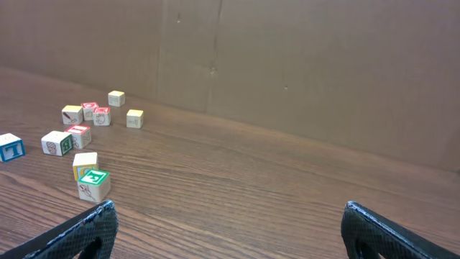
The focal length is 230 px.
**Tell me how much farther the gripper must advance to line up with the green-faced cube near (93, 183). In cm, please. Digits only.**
17.4

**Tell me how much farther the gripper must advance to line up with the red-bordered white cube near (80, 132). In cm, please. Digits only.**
29.4

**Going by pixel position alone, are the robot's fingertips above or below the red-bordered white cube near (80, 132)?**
below

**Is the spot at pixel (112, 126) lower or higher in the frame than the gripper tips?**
higher

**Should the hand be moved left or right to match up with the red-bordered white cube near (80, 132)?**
left

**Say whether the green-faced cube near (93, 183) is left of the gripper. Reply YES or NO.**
YES

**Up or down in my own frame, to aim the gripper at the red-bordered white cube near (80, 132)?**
down

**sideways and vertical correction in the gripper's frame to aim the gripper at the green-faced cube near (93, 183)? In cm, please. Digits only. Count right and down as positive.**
(-17.7, 12.1)

